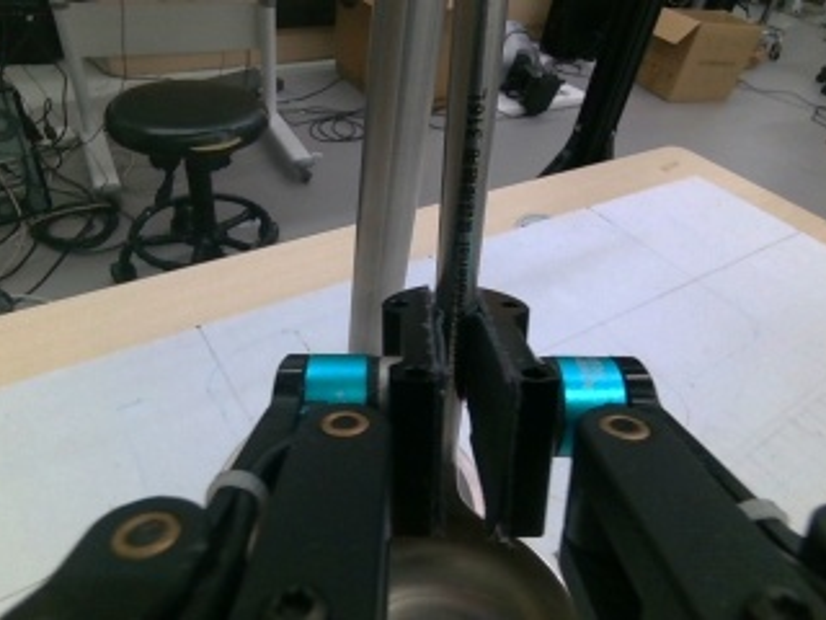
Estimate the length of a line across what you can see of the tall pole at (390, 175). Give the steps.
Actual size ~ 1.6 cm
Edges: (363, 172), (419, 179)
Size in the image = sqrt((419 - 363)**2 + (179 - 172)**2) = 56 px
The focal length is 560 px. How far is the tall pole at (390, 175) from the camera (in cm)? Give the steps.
Distance = focal length * actual size / size in the image = 560 * 1.6 / 56 = 16.0 cm
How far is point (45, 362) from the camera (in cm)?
35.5
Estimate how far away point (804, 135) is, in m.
2.790
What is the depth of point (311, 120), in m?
2.195
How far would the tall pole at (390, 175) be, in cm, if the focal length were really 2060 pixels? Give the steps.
Distance = focal length * actual size / size in the image = 2060 * 1.6 / 56 = 58.9 cm
